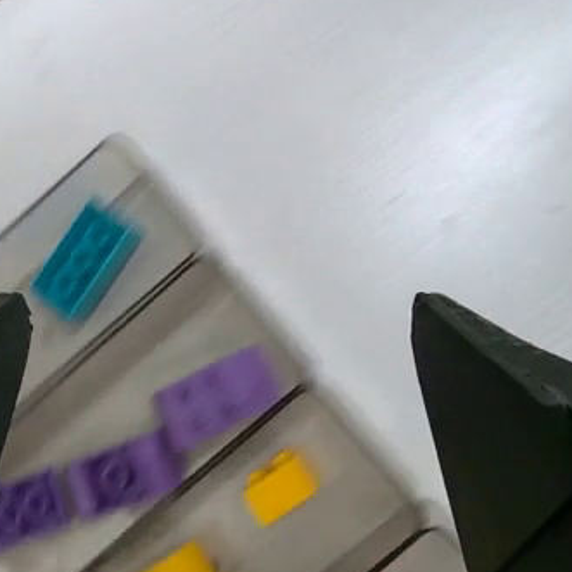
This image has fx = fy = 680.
If a sheet slid horizontally across the camera's lens and covered the teal plastic brick seen at x=73, y=280 before the purple lego seen at x=234, y=389, which side did it come in from, left or right? left
Would cropping away the left half of this picture keep the small purple plastic brick seen at x=26, y=508 in view? no
If you index the photo as a matrix with rows counted from the top, does the small purple plastic brick seen at x=26, y=508 sit in an earlier row than the teal plastic brick seen at x=73, y=280? no
Suppose a caption reads 'the purple lego seen at x=234, y=389 appears on the right side of the small purple plastic brick seen at x=26, y=508'. Is the caption in error? no
